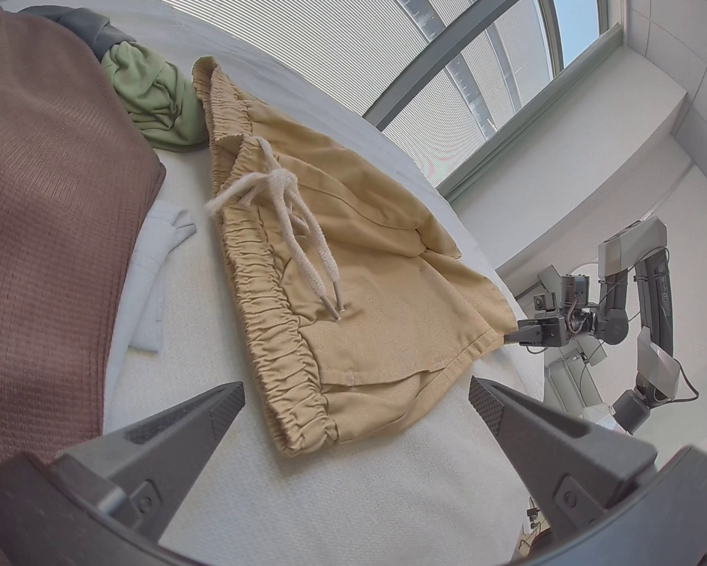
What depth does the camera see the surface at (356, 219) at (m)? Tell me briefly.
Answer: Close to 0.205 m.
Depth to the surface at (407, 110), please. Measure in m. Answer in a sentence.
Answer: That's 1.260 m.
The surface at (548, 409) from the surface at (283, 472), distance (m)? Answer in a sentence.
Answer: It comes to 0.107 m.
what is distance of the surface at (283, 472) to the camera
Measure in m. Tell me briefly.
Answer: Approximately 0.091 m.
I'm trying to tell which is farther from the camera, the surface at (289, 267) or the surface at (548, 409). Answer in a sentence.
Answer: The surface at (289, 267) lies farther out.
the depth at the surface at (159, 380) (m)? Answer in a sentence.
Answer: Its depth is about 0.078 m.
